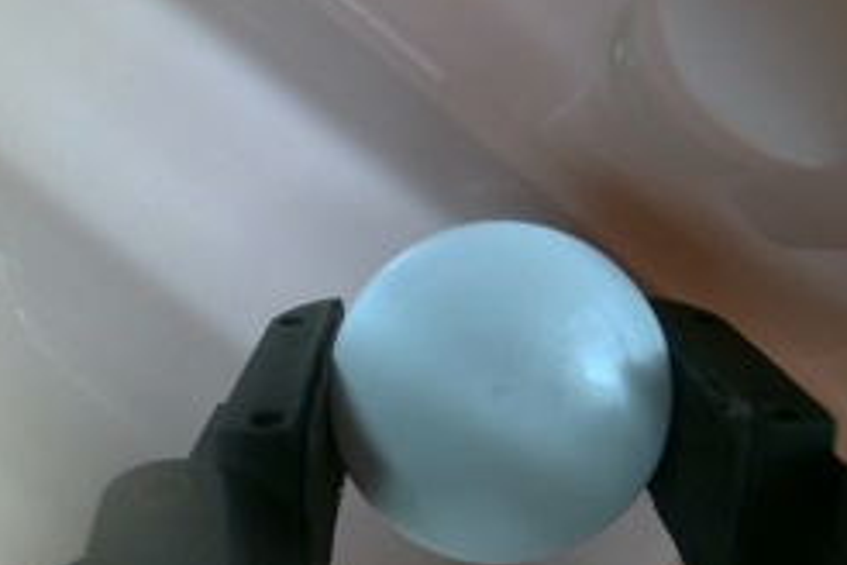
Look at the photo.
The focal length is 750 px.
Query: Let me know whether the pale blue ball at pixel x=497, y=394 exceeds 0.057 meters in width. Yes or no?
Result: No.
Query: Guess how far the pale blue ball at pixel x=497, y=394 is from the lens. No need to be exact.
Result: ~8 centimeters.
